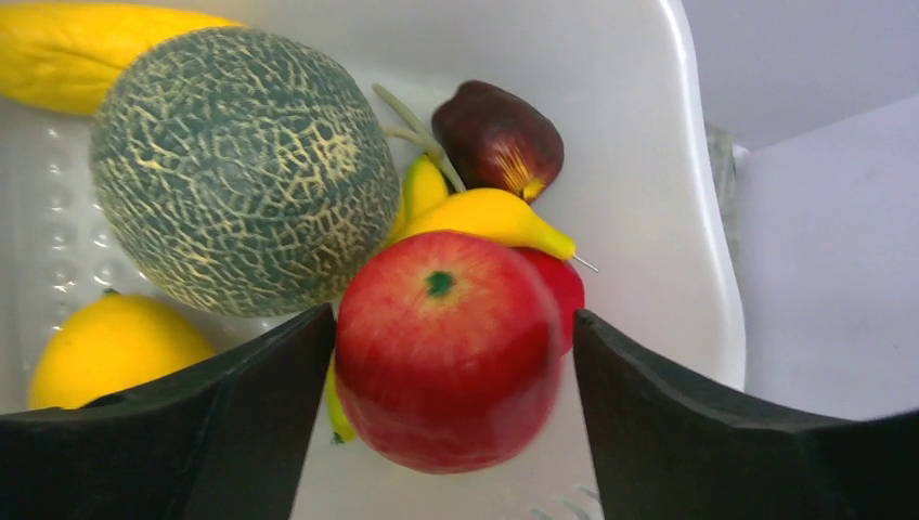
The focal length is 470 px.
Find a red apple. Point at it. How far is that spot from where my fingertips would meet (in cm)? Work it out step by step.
Where the fingertips would meet: at (449, 317), depth ~ 14.9 cm
Red apple: at (447, 363), depth ~ 12.3 cm
Ahead = object depth - fingertip depth = 12.3 - 14.9 = -2.6 cm
Right of the fingertips ~ 0.0 cm
Down from the fingertips ~ 0.9 cm
Distance = sqrt(ahead**2 + right**2 + down**2) = sqrt((-2.6)**2 + 0.0**2 + 0.9**2) = 2.8 cm
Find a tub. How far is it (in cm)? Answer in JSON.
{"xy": [650, 173], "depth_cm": 26.2}
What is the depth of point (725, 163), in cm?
50.4
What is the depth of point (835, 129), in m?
0.47
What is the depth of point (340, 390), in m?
0.14
